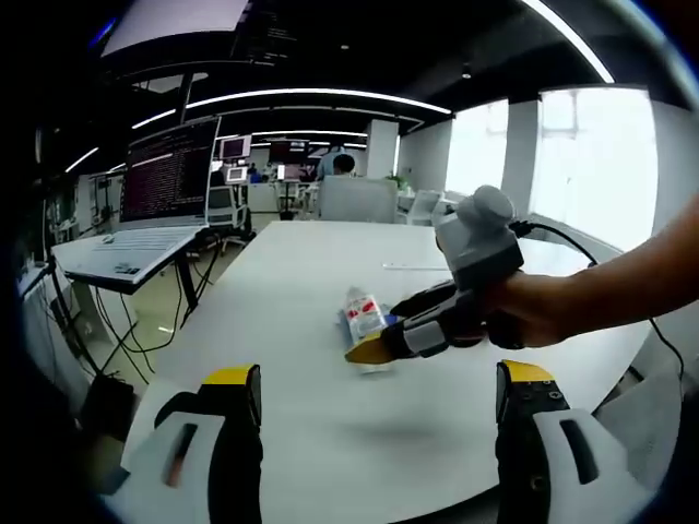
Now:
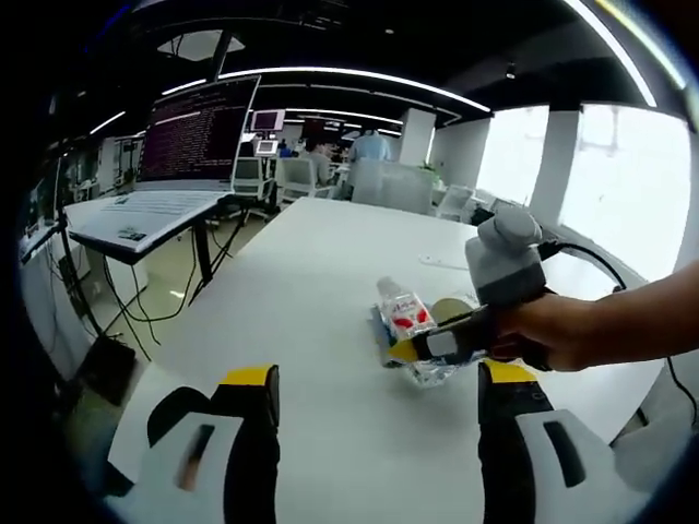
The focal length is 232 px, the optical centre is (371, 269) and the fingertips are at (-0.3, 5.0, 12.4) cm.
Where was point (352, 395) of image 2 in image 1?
[329, 392]
